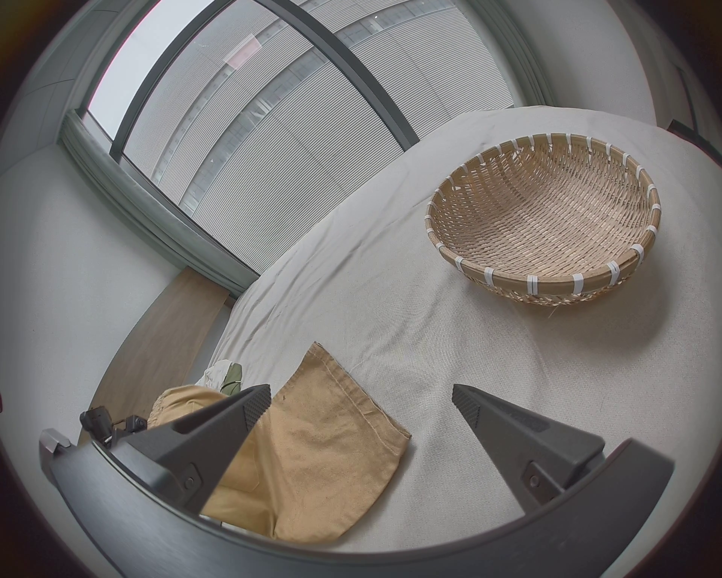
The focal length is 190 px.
From the camera's point of view, which is nearer: pixel column 207, row 181 or pixel column 293, row 274?
Pixel column 293, row 274.

How far is pixel column 264, row 197 to pixel column 293, row 274? (Unit: m)
0.71 metres.

Camera-to-pixel column 395, row 439 range? (Unit: m)
0.17 metres.

How far back from the lens is pixel column 202, row 203? (Unit: m)
1.02 metres.

What's the camera's distance to pixel column 264, row 197? (Unit: m)
1.09 metres.

i need the depth for pixel column 342, row 310
(Unit: m)
0.38 metres.

Find the distance between pixel column 506, row 335 and pixel column 395, row 439. (Unit: m)
0.15 metres.

Taking depth into account, what's the distance between pixel column 342, row 310 and pixel column 207, row 181? (Unit: m)
1.33 metres.

